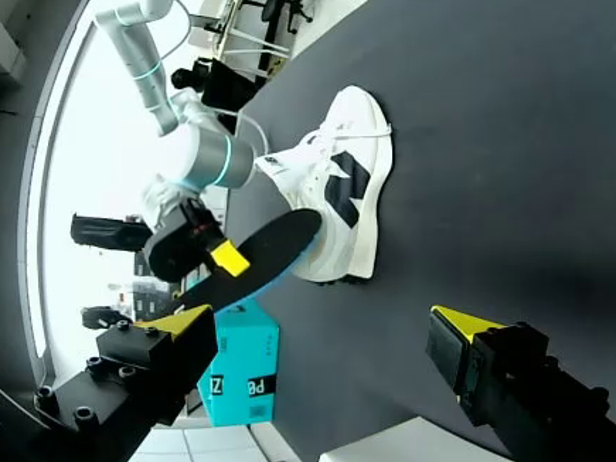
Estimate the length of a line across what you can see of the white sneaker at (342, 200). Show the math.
Physical size ≈ 21.6 cm
Edge pixels: (317, 129), (369, 276)
Size in the image = sqrt((369 - 317)^2 + (276 - 129)^2) = 156 px
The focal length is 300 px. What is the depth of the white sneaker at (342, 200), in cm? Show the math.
Depth = focal length * physical size / size in the image = 300 * 21.6 / 156 = 41.5 cm
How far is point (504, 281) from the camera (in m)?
0.24
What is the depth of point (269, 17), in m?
2.63
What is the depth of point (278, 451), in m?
2.10
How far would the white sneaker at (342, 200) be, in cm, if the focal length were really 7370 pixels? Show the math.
Depth = focal length * physical size / size in the image = 7370 * 21.6 / 156 = 1020.5 cm
